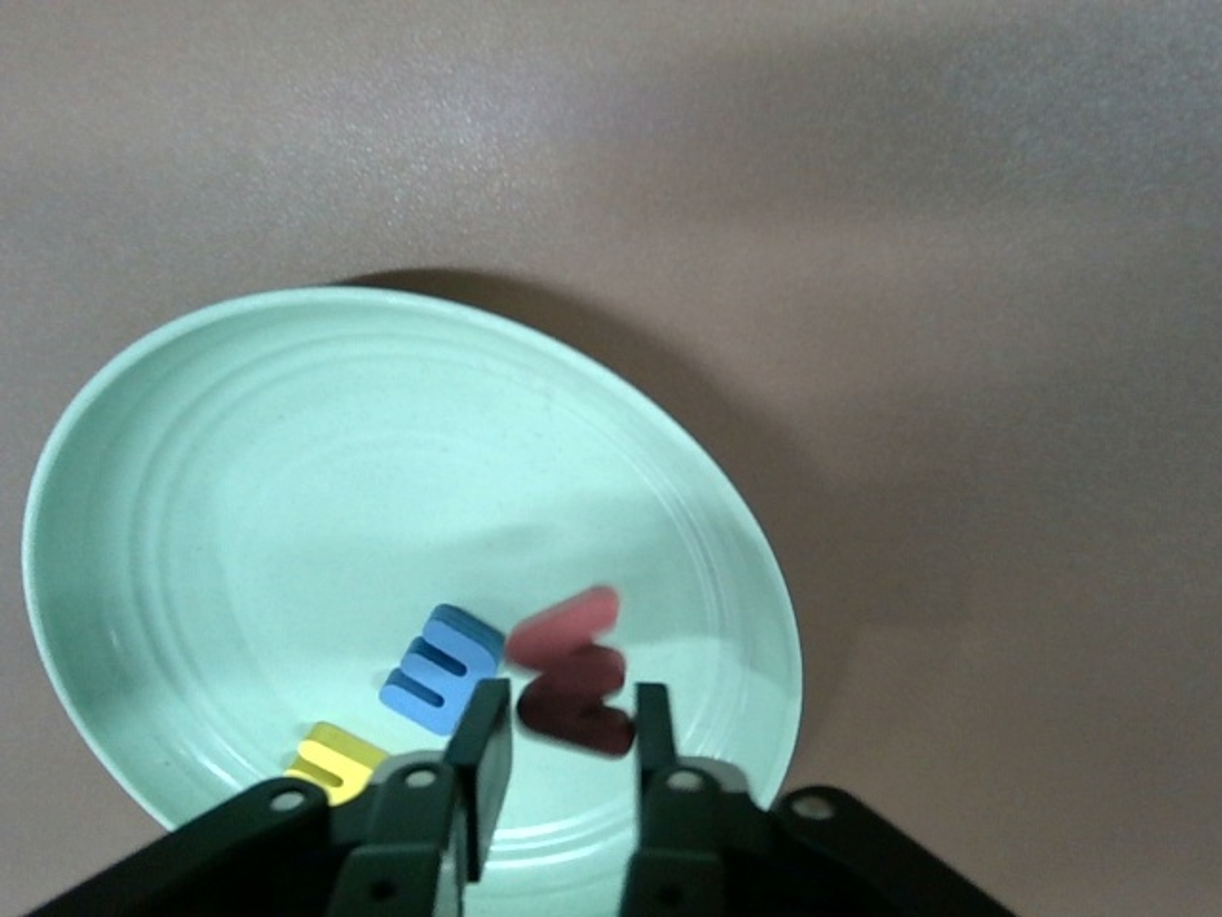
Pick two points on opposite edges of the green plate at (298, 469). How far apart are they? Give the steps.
Real size ≈ 18.3 cm
Edge pixels: (23, 566), (764, 537)
Apparent size = √((764 - 23)² + (566 - 537)²) = 742 px
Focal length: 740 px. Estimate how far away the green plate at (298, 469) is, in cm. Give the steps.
Distance = focal length × real size / apparent size = 740 × 18.3 / 742 = 18.3 cm
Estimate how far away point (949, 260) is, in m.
0.162
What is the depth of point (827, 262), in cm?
16.4
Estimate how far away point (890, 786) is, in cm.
22.1
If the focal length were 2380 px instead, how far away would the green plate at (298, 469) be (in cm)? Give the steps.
Distance = focal length × real size / apparent size = 2380 × 18.3 / 742 = 58.7 cm
